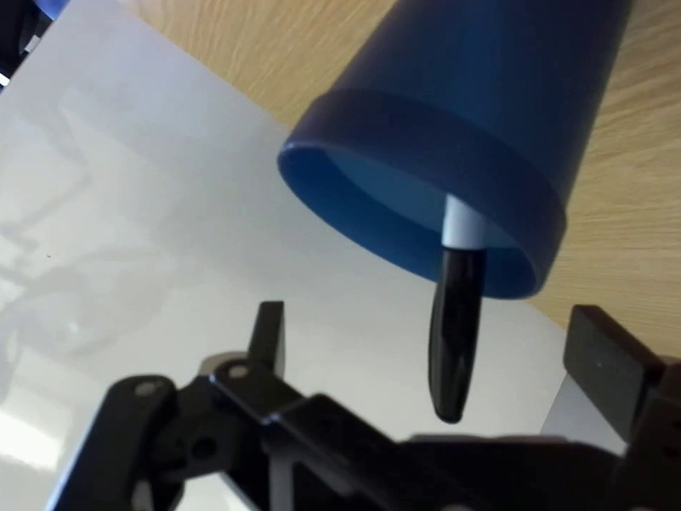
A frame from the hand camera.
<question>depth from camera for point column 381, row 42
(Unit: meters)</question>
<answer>0.128 meters, roughly.</answer>
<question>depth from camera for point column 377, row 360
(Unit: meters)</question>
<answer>0.569 meters, roughly.</answer>
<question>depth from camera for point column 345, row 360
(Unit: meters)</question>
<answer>0.557 meters, roughly.</answer>
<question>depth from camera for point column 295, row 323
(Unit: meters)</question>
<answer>0.537 meters, roughly.</answer>
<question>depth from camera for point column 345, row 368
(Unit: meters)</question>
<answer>0.558 meters, roughly.</answer>
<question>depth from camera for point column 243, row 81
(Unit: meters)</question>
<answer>0.310 meters, roughly.</answer>
